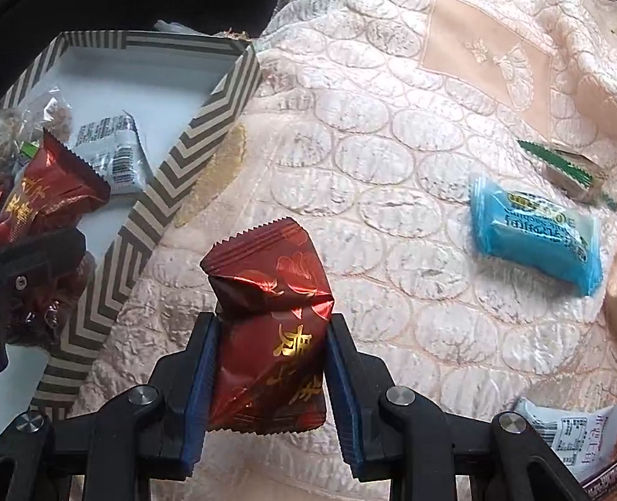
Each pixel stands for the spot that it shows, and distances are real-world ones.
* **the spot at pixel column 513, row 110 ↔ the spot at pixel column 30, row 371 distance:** 40.0 cm
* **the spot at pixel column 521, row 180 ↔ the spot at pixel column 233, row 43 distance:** 20.3 cm
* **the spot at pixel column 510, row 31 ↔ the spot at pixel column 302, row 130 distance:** 25.0 cm
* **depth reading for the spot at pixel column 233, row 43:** 22.3 cm
